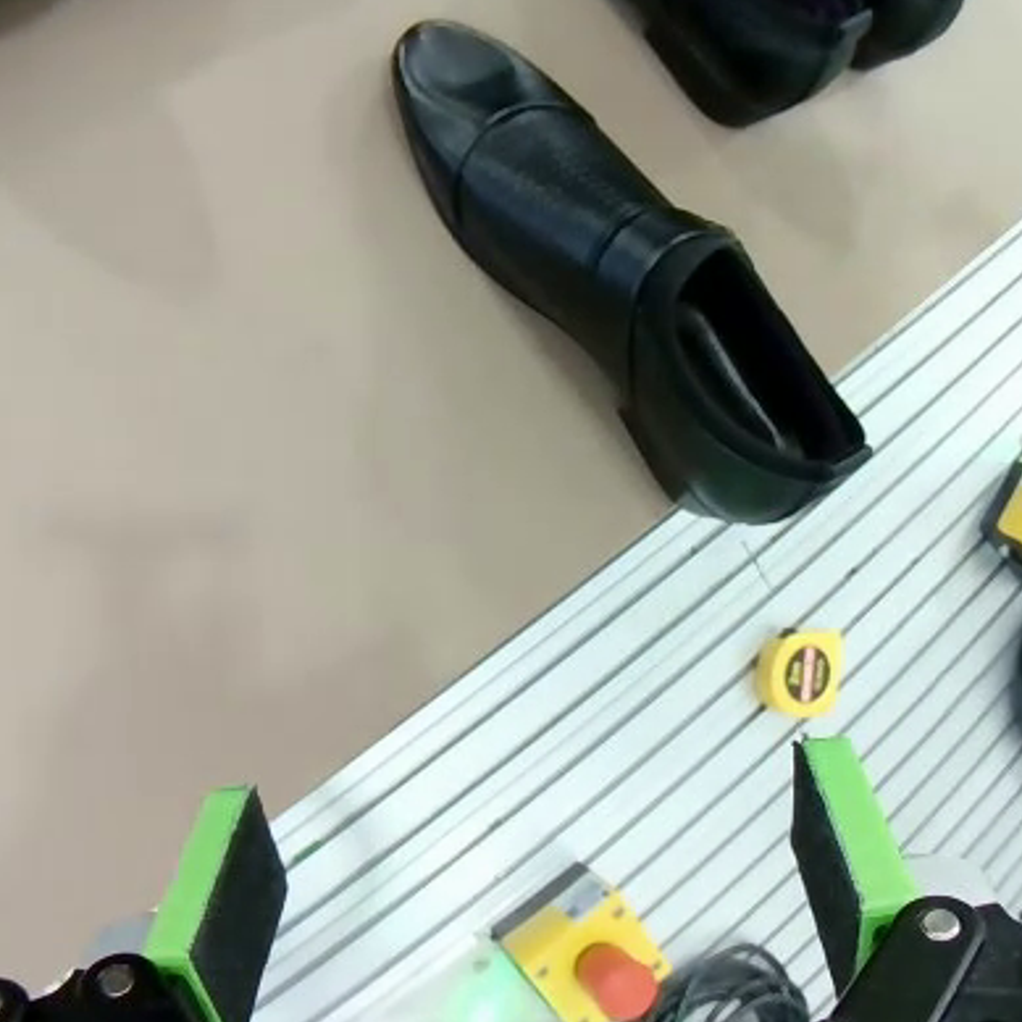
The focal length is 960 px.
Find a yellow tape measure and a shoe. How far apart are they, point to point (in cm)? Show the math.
Yellow tape measure: at (797, 671), depth ≈ 62.1 cm
Shoe: at (744, 434), depth ≈ 37.5 cm
Offset across the image ≈ 16.8 cm
Depth offset = 62.1 − 37.5 = 24.6 cm
Total distance = √(offset across the image² + depth offset²) = √(16.8² + 24.6²) = 29.8 cm
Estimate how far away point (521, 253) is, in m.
0.387
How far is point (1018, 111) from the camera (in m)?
0.561
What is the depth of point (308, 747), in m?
0.394
